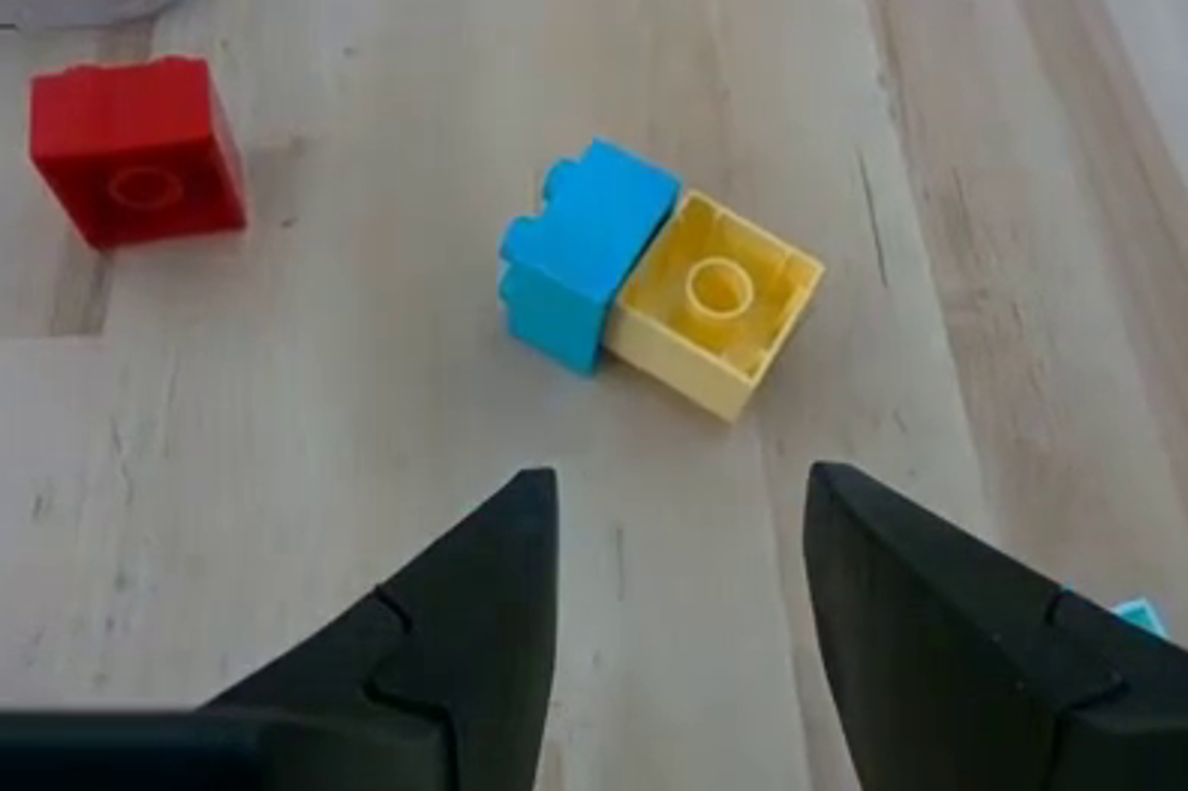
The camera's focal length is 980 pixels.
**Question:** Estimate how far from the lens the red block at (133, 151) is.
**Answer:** 17.8cm

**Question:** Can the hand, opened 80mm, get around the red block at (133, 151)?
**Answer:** Yes

